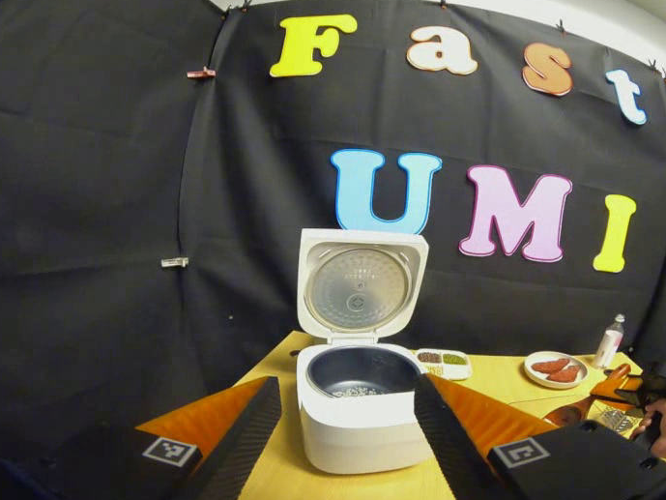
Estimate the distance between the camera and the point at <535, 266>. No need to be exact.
80 cm.
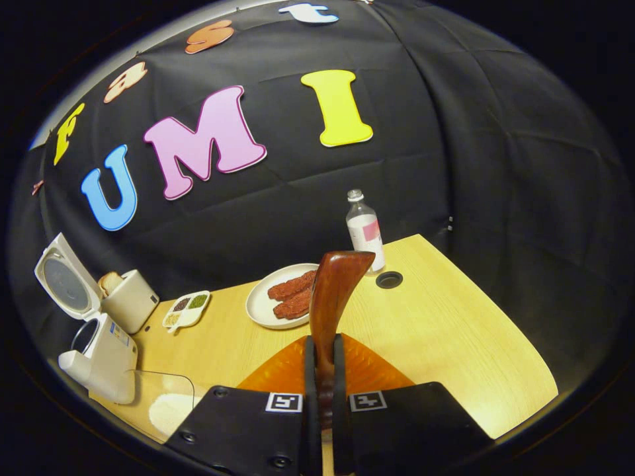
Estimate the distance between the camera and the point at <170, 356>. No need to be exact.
32 cm.
